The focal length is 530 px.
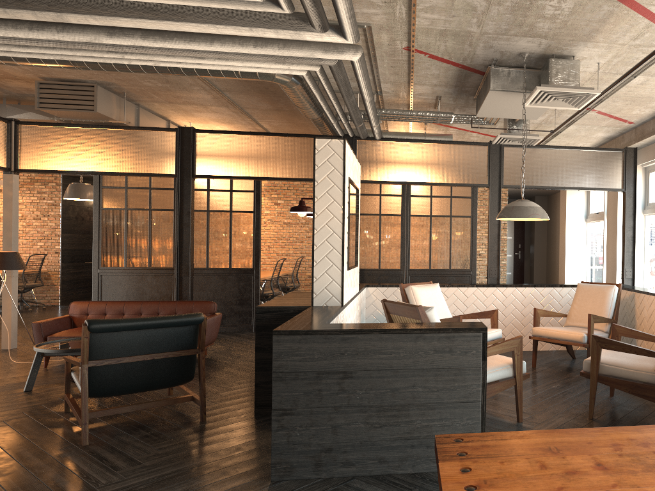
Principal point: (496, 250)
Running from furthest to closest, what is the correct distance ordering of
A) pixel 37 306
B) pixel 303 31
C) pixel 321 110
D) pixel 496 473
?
pixel 37 306 → pixel 321 110 → pixel 303 31 → pixel 496 473

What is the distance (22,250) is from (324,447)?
37.8 ft

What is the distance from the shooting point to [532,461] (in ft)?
4.10

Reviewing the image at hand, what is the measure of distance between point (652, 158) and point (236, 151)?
5.79m

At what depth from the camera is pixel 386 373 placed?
2991mm

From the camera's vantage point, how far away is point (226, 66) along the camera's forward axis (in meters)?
4.33

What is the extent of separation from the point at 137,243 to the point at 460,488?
821 cm

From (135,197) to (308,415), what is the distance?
6.41 metres

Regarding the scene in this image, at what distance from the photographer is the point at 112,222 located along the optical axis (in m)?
7.51

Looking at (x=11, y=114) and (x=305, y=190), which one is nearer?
(x=11, y=114)

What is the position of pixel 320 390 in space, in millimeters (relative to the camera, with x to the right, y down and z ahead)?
(-965, 769, 2933)

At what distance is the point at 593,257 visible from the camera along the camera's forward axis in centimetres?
1097

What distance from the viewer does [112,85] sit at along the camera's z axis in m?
6.12

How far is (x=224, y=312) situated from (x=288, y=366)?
18.5ft

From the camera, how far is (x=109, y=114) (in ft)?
20.3

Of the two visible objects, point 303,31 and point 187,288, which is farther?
point 187,288

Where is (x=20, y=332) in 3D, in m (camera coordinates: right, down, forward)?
(-6.70, 1.15, 7.49)

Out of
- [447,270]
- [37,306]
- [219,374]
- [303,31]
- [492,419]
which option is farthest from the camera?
[37,306]

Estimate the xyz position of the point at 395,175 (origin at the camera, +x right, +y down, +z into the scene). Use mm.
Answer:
(-1349, -1008, 7115)

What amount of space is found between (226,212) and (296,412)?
580 centimetres

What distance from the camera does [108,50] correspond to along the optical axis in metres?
4.06

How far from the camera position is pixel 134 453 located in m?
3.25
